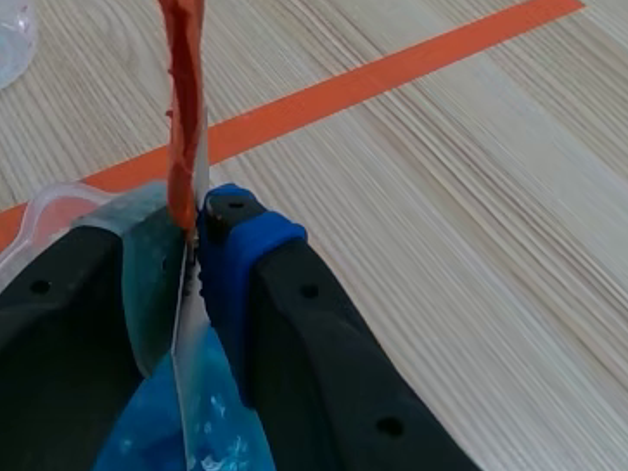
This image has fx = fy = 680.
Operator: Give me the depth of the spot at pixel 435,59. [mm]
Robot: 356 mm
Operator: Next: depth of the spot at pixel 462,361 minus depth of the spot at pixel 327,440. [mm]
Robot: 197 mm
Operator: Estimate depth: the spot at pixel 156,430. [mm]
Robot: 211 mm
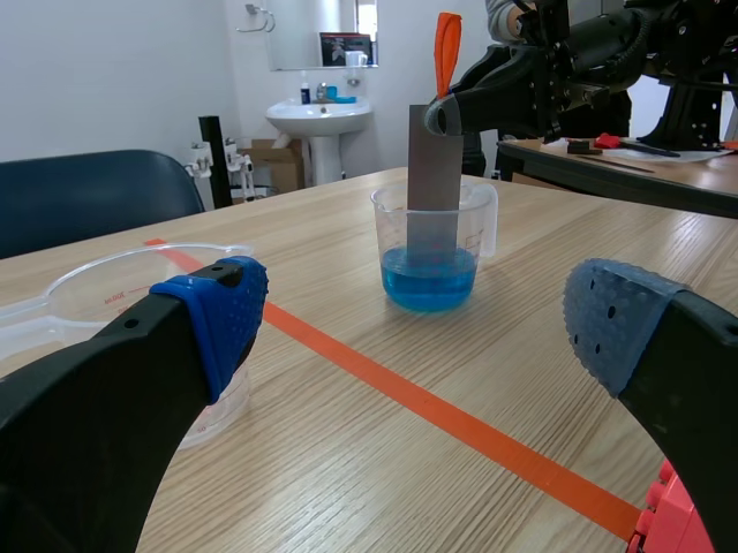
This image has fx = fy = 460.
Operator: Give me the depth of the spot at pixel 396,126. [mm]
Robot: 2643 mm
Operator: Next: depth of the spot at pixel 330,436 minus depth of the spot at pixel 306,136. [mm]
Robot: -2245 mm
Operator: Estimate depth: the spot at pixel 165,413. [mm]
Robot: 85 mm
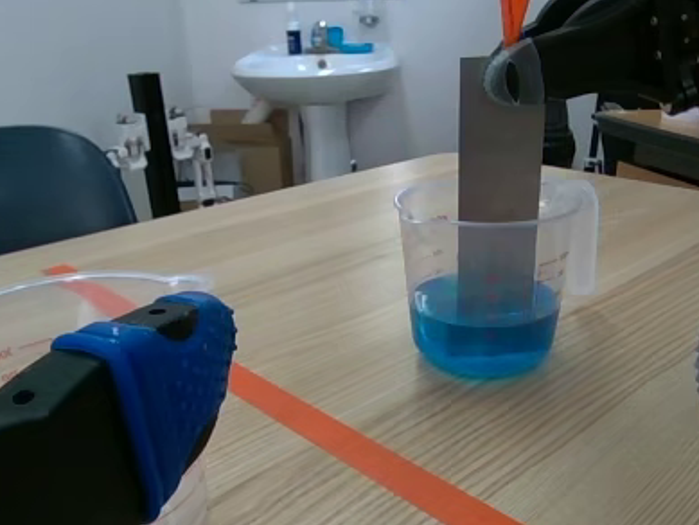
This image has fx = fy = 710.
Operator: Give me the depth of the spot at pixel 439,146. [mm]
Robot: 2776 mm
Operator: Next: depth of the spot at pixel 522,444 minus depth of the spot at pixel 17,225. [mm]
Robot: -391 mm
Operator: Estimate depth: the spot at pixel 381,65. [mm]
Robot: 2533 mm
